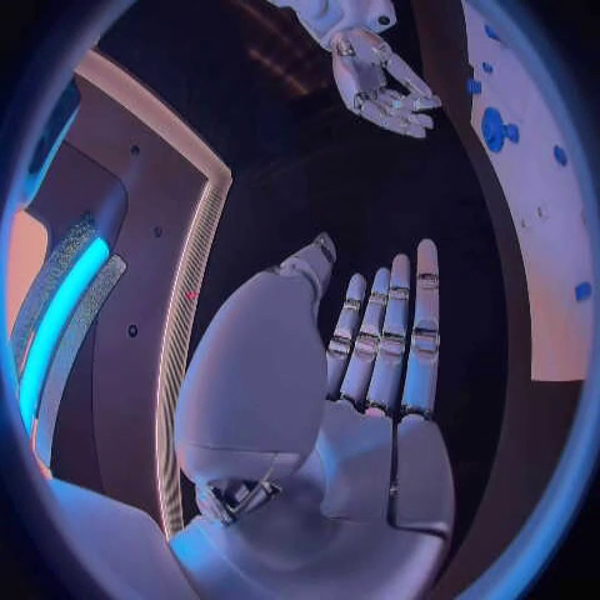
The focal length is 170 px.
Q: Would you say point (261, 129) or point (441, 196) is farther from the camera? Answer in JSON.
A: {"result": "point (261, 129)"}
Q: Is point (214, 171) less than 1 metre out from the lens? Answer in JSON.
A: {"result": false}
Q: the camera and point (199, 191) more than 0.7 metres apart? Answer in JSON.
A: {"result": true}
Q: Point (193, 233): more than 0.69 metres from the lens or not? Answer in JSON.
A: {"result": true}
Q: Looking at this photo, what's the depth of point (195, 244)? In meters, please. Answer in JSON.
A: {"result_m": 1.24}
Q: Please tell me the depth of point (174, 231) as seen from the camera. In meters, please. Answer in JSON.
A: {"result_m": 1.12}
Q: Estimate the true distance between point (193, 233) and point (441, 196). In meters, please. Answer in JSON.
A: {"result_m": 1.68}
